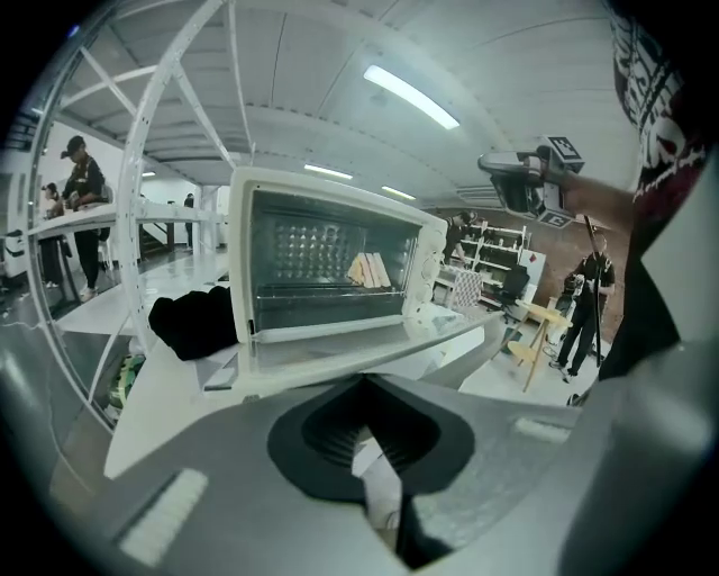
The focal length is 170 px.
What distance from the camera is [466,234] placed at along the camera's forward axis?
4.04 metres

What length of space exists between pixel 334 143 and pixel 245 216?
409.3 cm

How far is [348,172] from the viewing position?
14.721 feet

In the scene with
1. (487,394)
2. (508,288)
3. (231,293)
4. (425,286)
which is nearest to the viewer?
(231,293)

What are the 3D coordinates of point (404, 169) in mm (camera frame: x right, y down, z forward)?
(1121, -3034, 3650)

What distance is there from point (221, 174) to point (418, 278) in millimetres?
1902

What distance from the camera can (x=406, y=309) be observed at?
16.45 inches

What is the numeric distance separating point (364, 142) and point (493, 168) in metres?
3.70

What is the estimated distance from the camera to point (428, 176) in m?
3.70

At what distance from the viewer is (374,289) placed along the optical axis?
39.1cm

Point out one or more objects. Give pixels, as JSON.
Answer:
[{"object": "oven", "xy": [327, 260]}]

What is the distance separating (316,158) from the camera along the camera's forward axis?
3719mm

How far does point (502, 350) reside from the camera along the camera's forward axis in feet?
5.62

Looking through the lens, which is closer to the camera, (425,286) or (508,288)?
(425,286)

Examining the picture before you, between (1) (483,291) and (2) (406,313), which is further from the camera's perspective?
(1) (483,291)

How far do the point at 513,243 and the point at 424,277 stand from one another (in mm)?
4376

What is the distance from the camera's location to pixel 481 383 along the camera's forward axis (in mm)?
1244

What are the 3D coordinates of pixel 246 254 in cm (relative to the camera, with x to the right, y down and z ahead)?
(-15.8, -4.9, 20.7)
